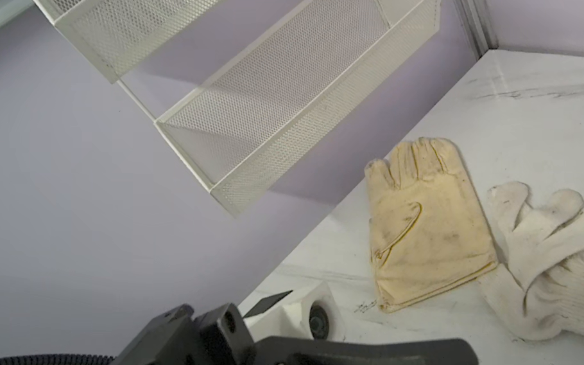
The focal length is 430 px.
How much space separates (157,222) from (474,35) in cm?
55.2

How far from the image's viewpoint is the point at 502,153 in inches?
19.30

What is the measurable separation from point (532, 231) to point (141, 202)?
1.449 feet

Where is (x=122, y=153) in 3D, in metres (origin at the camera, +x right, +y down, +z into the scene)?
(-0.185, -0.032, 0.538)

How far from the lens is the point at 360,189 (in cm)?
61.3

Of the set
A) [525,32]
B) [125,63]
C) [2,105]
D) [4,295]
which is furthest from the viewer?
[525,32]

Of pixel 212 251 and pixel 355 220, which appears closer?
pixel 355 220

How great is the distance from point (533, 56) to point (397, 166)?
0.843 ft

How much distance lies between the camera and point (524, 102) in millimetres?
527

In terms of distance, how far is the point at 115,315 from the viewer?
1.927ft

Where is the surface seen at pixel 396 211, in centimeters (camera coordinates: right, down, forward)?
(13.1, 3.3, 52.0)

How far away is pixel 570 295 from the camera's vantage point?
323 millimetres

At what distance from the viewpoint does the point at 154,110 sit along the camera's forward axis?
20.91 inches

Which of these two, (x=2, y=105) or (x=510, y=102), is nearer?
(x=2, y=105)

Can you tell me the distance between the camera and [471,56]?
0.691m

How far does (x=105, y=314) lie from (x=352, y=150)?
37.7cm

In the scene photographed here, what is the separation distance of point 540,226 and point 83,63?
0.489m

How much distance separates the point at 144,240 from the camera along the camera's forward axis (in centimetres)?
57.5

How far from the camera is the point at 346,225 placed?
0.574 m

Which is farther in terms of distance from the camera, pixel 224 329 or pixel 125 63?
pixel 125 63

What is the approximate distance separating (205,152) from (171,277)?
169mm

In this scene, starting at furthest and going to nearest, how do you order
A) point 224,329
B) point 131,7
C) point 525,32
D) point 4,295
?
point 525,32
point 4,295
point 131,7
point 224,329

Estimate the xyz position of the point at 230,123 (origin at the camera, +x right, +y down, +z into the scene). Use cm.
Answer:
(-6.8, -6.7, 54.2)
